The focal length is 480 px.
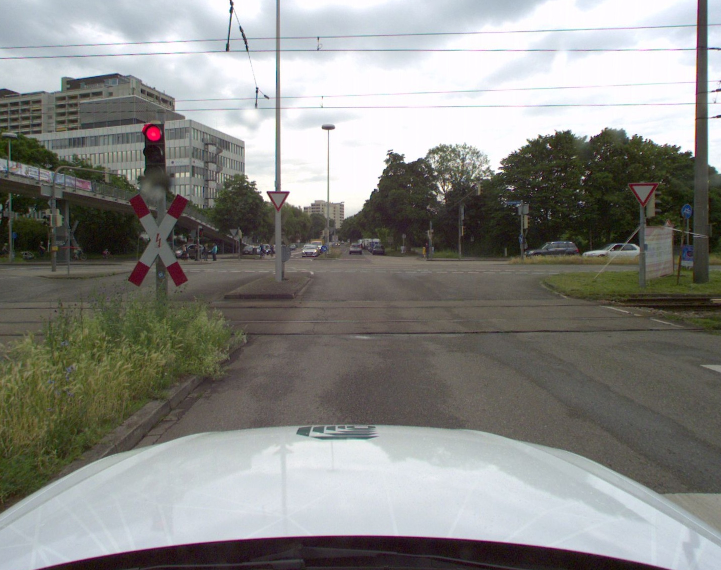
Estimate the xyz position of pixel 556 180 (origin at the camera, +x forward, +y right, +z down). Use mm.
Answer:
(51768, 20652, -11006)

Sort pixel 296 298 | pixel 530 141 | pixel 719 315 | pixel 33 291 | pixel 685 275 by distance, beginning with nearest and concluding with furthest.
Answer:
pixel 719 315 → pixel 296 298 → pixel 33 291 → pixel 685 275 → pixel 530 141

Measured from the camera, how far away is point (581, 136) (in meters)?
52.6

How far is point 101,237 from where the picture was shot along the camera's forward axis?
58959 millimetres

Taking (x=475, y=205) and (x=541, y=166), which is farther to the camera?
(x=475, y=205)

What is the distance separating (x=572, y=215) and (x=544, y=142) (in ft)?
28.9

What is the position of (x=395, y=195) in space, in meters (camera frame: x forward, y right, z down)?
(64.42, 4.61, -11.95)

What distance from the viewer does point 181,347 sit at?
233 inches

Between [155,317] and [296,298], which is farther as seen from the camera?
[296,298]

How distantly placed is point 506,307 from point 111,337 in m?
8.94

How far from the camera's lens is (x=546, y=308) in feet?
37.7

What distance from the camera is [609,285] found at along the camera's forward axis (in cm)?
1589

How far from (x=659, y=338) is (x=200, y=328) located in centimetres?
706

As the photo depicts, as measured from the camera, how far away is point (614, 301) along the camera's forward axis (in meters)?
13.4

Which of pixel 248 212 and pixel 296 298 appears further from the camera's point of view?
pixel 248 212

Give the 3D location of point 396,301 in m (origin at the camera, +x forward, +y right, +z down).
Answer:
(13.08, 0.92, 0.40)

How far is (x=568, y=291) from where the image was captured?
14.8 m

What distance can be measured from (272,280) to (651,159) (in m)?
49.9

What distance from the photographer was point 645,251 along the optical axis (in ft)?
52.1

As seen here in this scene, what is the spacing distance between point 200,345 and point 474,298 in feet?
30.8

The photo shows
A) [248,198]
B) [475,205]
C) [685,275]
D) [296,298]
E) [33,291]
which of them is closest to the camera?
[296,298]

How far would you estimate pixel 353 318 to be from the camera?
9996 millimetres

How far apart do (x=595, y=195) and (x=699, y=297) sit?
136 feet
